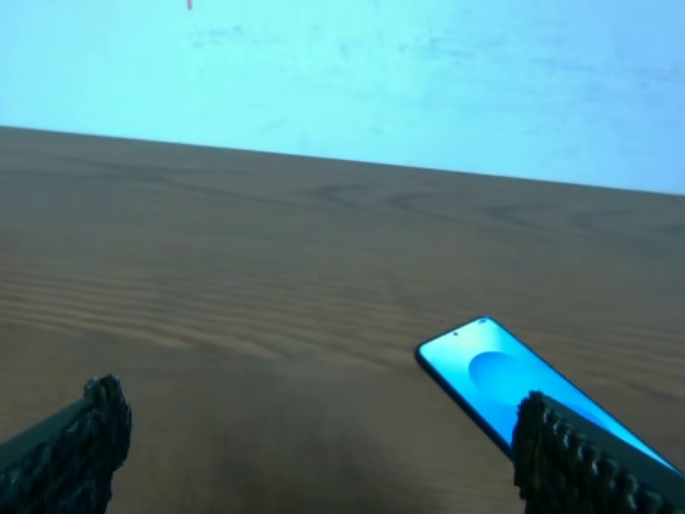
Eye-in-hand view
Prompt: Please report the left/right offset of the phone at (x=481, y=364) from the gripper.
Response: My estimate is 0.108m right.

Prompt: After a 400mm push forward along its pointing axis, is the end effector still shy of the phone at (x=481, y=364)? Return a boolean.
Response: false

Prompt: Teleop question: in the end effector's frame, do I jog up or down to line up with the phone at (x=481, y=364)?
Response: You'd move down.

